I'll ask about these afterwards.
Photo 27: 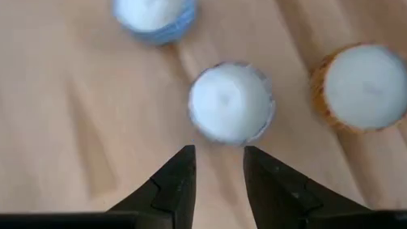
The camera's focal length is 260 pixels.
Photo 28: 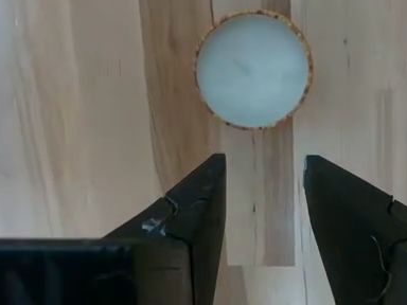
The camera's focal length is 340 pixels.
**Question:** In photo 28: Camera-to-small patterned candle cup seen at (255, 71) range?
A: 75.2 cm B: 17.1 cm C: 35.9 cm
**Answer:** B: 17.1 cm

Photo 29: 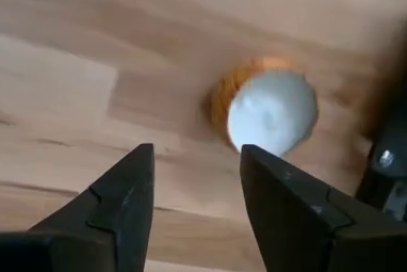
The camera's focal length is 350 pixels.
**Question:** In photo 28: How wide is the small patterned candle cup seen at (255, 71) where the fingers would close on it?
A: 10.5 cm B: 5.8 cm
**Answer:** B: 5.8 cm

